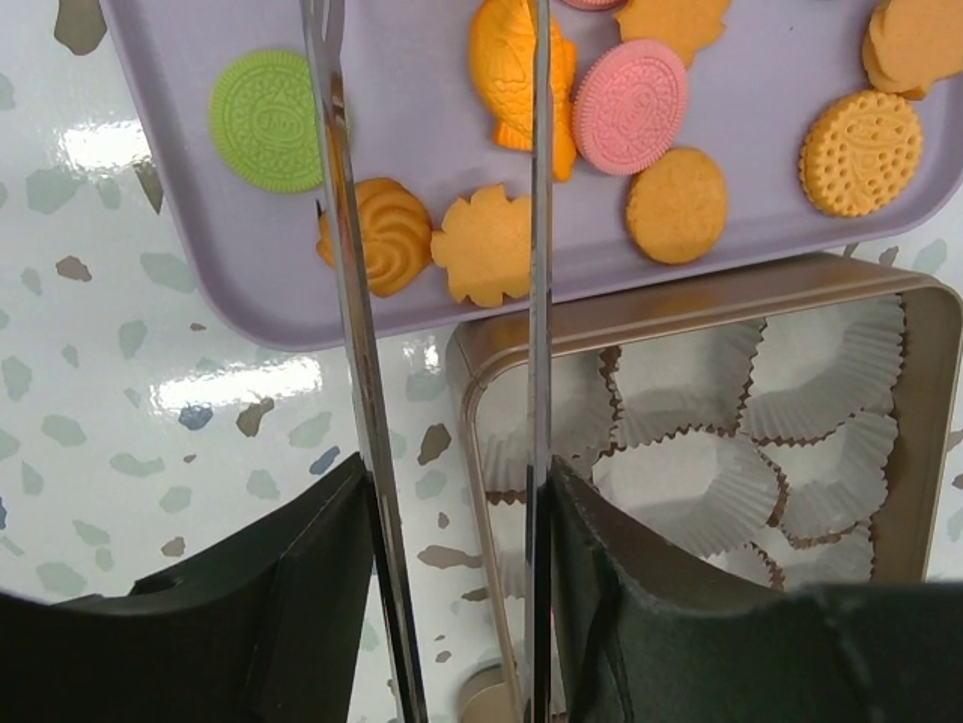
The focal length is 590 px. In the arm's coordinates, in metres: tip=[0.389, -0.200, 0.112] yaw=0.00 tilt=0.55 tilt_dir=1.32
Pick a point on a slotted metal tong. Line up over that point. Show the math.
Slotted metal tong: pixel (388, 550)
Going straight down, the gripper lands at: (431, 355)
Offset right in the picture ≈ -0.018 m
Offset up in the picture ≈ -0.010 m
Picture right, in the arm's axes = (cos(yaw), sin(yaw)) = (cos(0.00), sin(0.00)) = (1.000, 0.000)
Picture up, in the arm's axes = (-sin(yaw), cos(yaw)) = (0.000, 1.000)
Move = offset right × picture right + offset up × picture up = -0.018 × (1.000, 0.000) + (-0.010) × (0.000, 1.000) = (-0.018, -0.010) m
Goal = tip + move = (0.389, -0.200) + (-0.018, -0.010) = (0.371, -0.210) m
Length of the move = √((-0.018)² + (-0.010)²) = 0.021 m
Lined up to begin with (within 0.02 m)? 0.021 ≥ 0.02, so no
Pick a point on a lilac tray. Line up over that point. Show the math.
Lilac tray: pixel (784, 61)
Going straight down, the gripper lands at: (431, 355)
Offset right in the picture ≈ 0.135 m
Offset up in the picture ≈ 0.113 m
Picture right, in the arm's axes = (cos(yaw), sin(yaw)) = (cos(0.00), sin(0.00)) = (1.000, 0.000)
Picture up, in the arm's axes = (-sin(yaw), cos(yaw)) = (0.000, 1.000)
Move = offset right × picture right + offset up × picture up = 0.135 × (1.000, 0.000) + 0.113 × (0.000, 1.000) = (0.135, 0.113) m
Goal = tip + move = (0.389, -0.200) + (0.135, 0.113) = (0.524, -0.087) m
Length of the move = √(0.135² + 0.113²) = 0.176 m
Lined up to begin with (within 0.02 m)? 0.176 ≥ 0.02, so no
